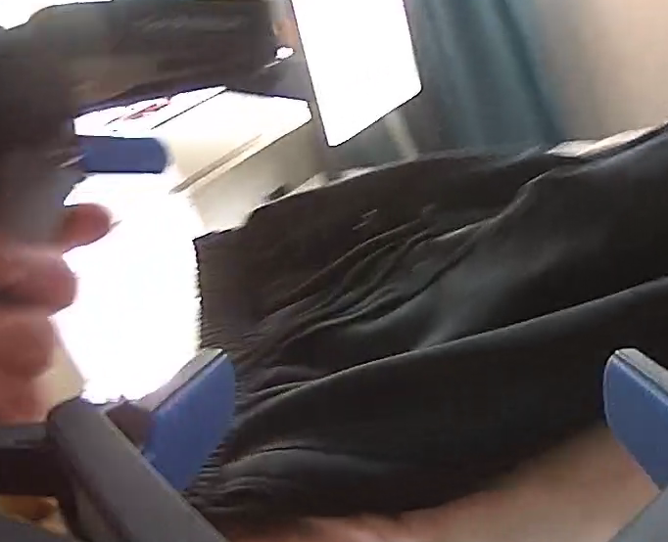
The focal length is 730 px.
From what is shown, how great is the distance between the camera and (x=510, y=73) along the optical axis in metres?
1.810

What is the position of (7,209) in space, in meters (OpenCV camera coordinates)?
(-0.104, -0.017, 0.216)

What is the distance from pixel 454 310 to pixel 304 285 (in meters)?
0.167

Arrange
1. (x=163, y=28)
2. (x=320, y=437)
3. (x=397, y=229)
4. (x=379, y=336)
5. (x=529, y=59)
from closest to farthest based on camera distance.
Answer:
(x=163, y=28), (x=320, y=437), (x=379, y=336), (x=397, y=229), (x=529, y=59)

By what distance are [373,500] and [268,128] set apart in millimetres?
1254

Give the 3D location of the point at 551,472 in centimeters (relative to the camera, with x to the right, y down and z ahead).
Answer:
(10.9, 10.5, 35.5)

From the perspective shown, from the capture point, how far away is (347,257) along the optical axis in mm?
593

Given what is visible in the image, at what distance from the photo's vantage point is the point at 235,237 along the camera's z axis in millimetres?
674

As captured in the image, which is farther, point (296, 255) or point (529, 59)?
point (529, 59)

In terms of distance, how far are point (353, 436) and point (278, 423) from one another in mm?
50

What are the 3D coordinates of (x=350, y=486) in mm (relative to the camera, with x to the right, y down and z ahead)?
(6, 110, 363)

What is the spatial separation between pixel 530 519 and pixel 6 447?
0.973ft

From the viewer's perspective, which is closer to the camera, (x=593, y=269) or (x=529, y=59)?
(x=593, y=269)

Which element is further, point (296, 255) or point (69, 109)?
point (296, 255)

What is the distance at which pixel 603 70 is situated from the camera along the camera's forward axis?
5.750ft

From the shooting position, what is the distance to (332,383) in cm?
41.1

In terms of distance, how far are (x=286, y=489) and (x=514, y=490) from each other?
0.118m

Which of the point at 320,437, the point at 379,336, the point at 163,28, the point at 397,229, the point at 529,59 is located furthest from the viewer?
the point at 529,59

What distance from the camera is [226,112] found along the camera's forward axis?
4.756ft

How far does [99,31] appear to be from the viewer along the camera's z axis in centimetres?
20.7

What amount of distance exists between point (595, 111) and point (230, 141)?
993 mm

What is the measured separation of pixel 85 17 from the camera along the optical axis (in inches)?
8.04

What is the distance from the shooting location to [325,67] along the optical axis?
1329 mm
